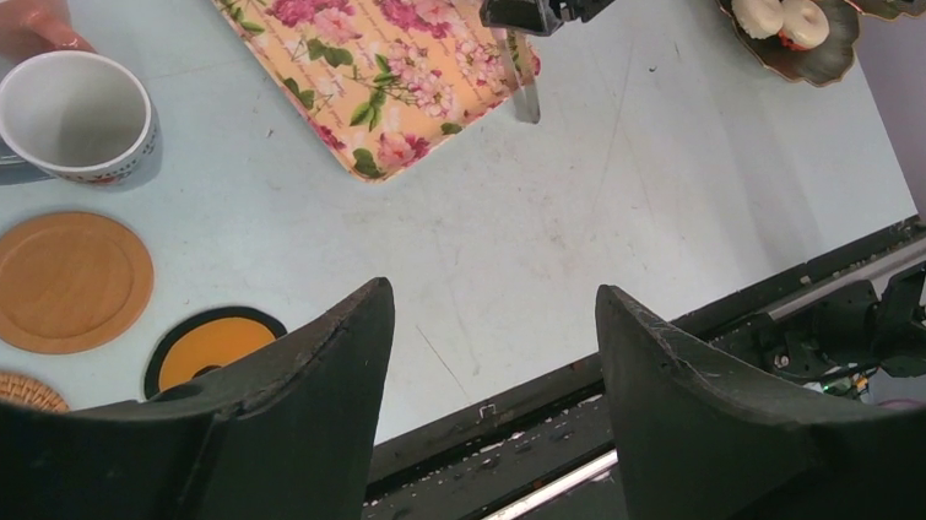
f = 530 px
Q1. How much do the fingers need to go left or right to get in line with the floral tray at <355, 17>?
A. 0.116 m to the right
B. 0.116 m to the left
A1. B

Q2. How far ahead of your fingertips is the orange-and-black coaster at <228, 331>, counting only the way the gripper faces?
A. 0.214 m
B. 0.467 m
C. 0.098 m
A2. C

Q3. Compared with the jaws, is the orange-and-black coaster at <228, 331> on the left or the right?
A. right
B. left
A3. B

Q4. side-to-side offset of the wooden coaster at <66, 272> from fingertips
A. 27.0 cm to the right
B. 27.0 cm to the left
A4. B

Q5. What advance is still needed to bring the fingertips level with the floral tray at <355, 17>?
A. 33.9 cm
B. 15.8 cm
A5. A

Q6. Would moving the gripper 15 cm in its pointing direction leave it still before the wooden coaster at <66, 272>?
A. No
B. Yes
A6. A

